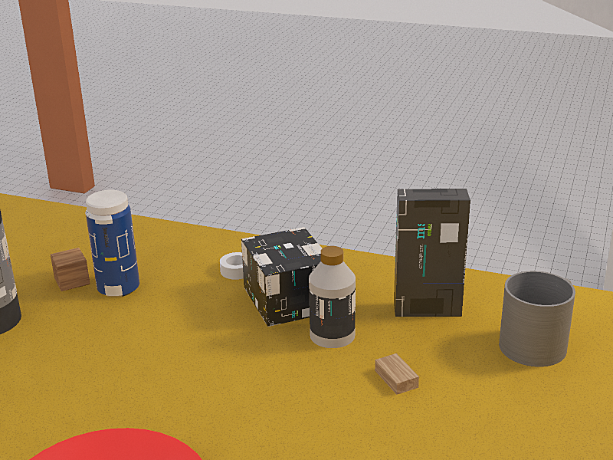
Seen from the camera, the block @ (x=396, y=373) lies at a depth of 1.10 meters.
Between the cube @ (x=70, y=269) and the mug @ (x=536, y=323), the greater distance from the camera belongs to the cube.
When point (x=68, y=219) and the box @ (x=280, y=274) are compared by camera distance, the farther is point (x=68, y=219).
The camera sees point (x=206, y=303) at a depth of 1.28 meters.
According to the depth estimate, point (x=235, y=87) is 4.52 meters from the camera.
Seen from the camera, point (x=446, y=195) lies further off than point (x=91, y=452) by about 0.18 meters.
